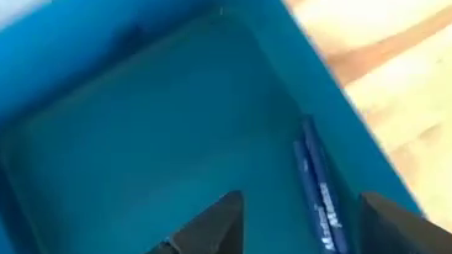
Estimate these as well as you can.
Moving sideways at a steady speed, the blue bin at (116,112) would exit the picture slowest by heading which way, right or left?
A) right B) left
A
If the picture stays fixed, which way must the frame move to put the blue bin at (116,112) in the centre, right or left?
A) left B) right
A
